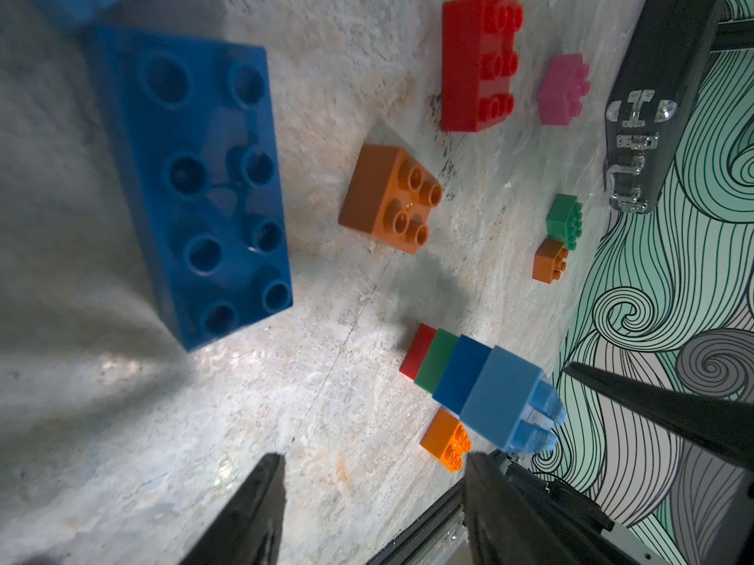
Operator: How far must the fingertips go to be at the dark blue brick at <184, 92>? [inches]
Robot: 3.8
